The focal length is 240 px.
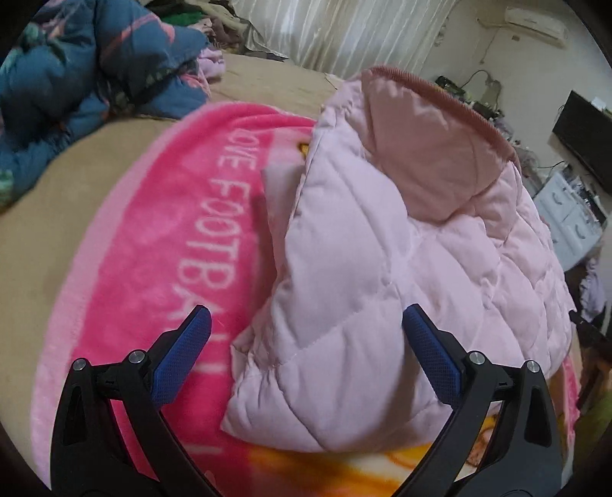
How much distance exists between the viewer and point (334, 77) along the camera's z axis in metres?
1.11

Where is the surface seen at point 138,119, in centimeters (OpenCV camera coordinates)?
(-34.2, -25.3, 34.1)

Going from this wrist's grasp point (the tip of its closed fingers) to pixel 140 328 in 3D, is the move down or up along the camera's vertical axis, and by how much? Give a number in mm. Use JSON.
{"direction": "down", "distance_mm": 32}

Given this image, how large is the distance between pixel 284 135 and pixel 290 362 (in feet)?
1.17

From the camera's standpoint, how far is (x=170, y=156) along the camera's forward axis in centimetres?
26.1

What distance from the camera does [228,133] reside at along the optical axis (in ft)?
1.08

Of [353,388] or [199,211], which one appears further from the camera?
[199,211]

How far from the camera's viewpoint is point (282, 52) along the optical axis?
1.75 meters

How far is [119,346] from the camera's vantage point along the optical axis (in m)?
0.13

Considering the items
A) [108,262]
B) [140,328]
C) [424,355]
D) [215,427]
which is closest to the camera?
[424,355]

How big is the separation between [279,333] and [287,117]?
1.328 ft

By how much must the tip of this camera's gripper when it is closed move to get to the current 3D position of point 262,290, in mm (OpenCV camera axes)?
(-38, 7, 73)

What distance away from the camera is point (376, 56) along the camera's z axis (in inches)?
70.28

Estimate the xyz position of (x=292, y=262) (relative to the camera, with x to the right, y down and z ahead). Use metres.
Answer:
(-0.007, 0.009, 0.113)

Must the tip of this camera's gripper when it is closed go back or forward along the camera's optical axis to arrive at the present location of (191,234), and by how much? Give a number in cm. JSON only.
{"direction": "forward", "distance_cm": 8.5}

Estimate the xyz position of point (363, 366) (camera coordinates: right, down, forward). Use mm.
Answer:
(28, 58, 99)

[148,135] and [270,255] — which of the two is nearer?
[270,255]

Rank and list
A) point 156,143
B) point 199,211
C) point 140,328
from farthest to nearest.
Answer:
point 156,143, point 199,211, point 140,328

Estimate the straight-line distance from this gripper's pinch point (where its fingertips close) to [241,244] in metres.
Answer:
0.12

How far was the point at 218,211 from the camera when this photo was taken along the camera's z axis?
0.24 m

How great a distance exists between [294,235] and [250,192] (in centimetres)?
17.5

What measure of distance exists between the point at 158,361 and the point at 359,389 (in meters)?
0.09

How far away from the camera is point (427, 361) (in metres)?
0.08

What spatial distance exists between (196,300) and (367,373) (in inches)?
5.71

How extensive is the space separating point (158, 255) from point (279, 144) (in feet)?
0.83

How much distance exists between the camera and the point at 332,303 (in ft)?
0.36

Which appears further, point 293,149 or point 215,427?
point 293,149
